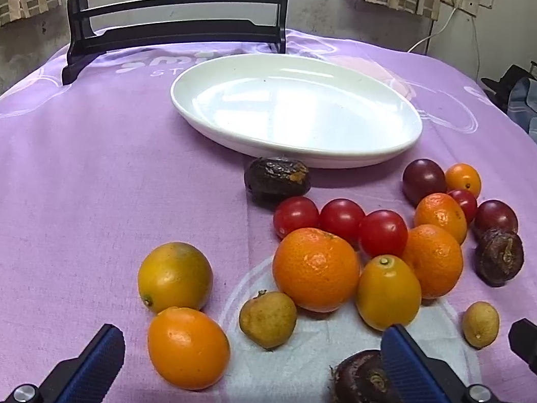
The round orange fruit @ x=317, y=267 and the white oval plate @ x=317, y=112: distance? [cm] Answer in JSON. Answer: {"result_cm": 22.8}
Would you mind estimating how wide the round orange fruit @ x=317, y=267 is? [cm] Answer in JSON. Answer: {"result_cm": 4.4}
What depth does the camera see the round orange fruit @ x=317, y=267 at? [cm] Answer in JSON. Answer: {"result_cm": 14.6}
